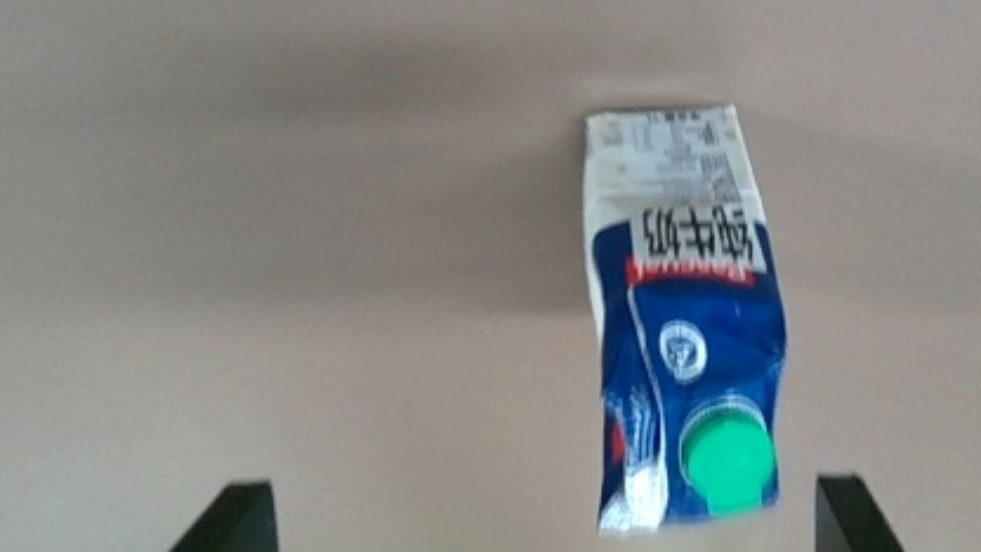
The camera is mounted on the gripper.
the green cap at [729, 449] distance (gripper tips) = 14 centimetres.
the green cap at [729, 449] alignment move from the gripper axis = Right 5 centimetres, then down 5 centimetres.
